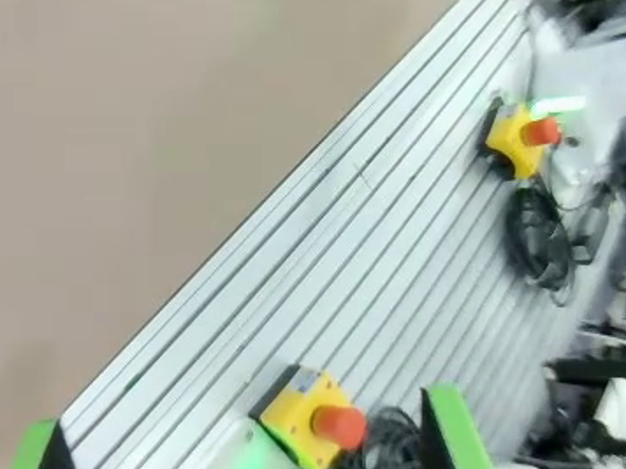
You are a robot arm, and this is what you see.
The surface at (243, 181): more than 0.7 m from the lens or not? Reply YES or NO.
NO.
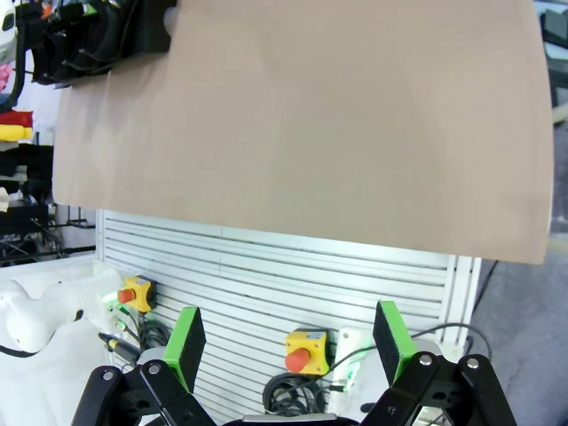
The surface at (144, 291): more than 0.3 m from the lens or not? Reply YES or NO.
YES.
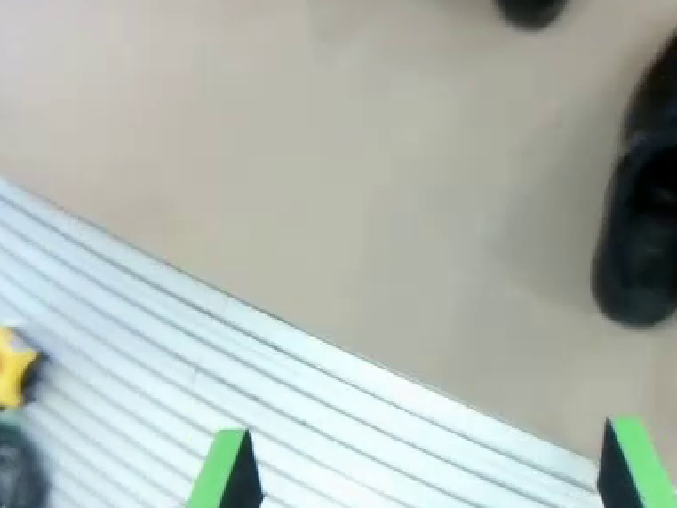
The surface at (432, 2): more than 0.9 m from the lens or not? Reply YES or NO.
NO.
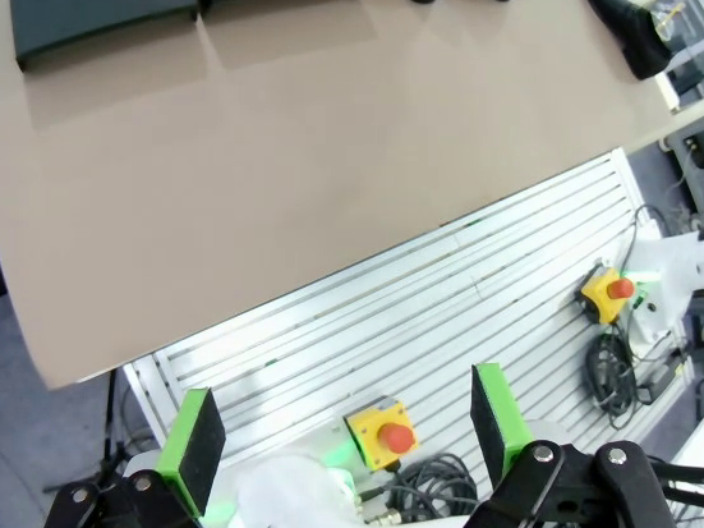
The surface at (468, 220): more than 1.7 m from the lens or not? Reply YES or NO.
NO.
